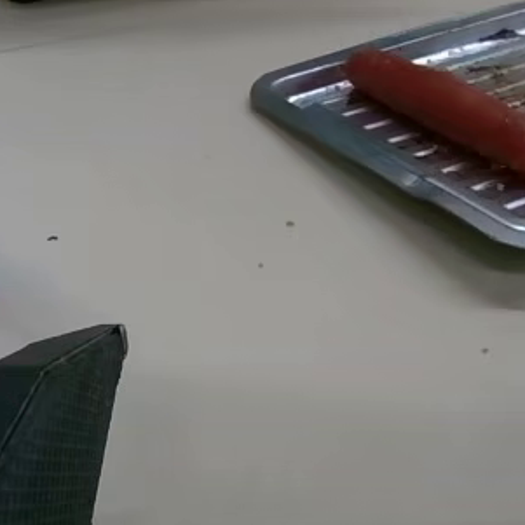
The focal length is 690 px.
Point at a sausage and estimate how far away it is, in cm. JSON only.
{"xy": [438, 100], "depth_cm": 20.8}
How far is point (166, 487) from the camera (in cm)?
11.1
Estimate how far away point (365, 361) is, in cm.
13.6
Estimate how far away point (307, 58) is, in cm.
25.4
